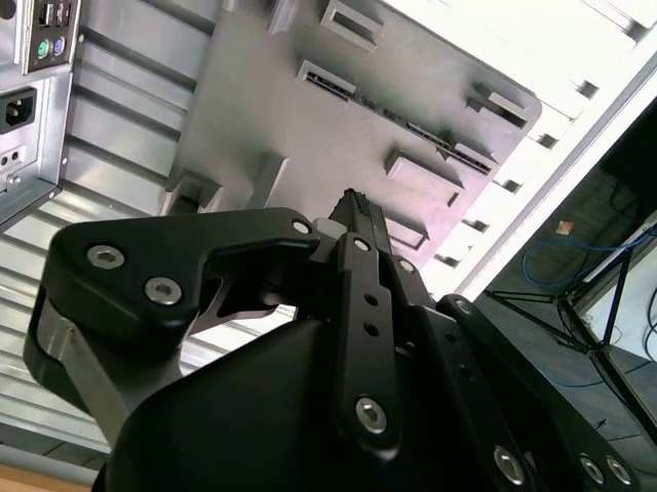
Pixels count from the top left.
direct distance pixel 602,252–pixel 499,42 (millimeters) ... 1231
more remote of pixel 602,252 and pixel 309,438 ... pixel 602,252
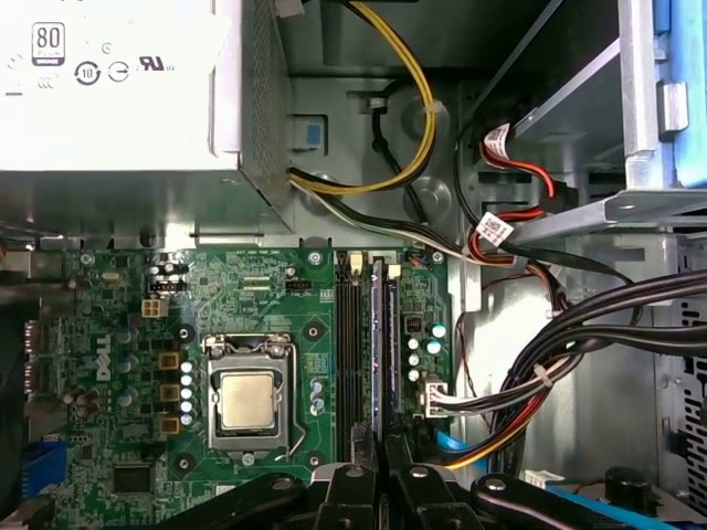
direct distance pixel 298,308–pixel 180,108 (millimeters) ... 156
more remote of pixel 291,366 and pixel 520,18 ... pixel 291,366
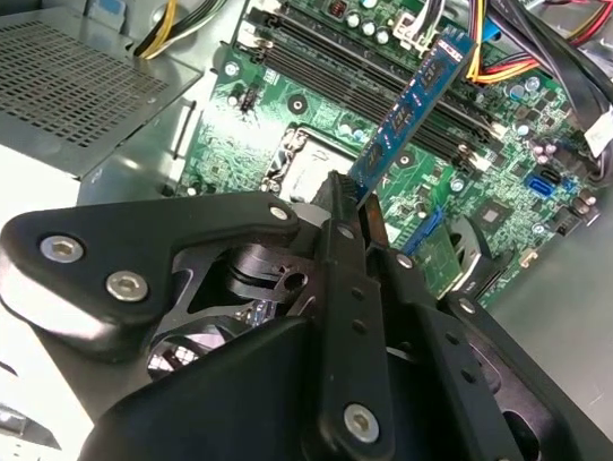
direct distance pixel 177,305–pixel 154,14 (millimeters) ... 226
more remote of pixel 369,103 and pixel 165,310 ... pixel 369,103
